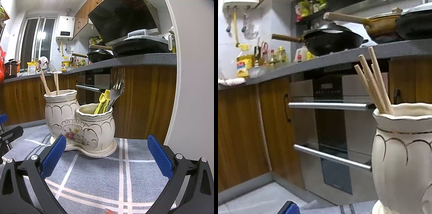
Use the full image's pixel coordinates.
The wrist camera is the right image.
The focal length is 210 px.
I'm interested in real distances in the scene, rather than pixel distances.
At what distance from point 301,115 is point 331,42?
0.460 metres

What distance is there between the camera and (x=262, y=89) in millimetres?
1369

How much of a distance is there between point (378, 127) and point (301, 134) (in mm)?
875

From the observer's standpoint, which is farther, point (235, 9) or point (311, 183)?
point (235, 9)

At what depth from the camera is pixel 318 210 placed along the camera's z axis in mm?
288

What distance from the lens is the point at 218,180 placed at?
1.236 metres

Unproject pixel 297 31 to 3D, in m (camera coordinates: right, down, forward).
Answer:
(-0.289, -0.694, 1.832)

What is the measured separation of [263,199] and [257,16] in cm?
164.7

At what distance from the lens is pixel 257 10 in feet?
6.123

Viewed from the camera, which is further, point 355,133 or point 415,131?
point 355,133

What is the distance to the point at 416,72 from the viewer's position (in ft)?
1.761

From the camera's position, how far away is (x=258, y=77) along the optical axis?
1.319 metres

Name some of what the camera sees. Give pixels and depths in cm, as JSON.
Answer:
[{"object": "chopsticks", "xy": [375, 83], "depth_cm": 19.7}, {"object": "holder", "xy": [427, 177], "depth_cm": 16.4}, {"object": "oven", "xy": [330, 137], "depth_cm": 87.1}]

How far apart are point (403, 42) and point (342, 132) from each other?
1.390 ft

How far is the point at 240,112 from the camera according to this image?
1353mm

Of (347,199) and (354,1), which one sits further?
(354,1)

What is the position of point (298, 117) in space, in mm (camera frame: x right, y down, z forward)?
(-135, 49, 1047)

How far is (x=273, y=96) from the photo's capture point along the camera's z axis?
124.9 cm
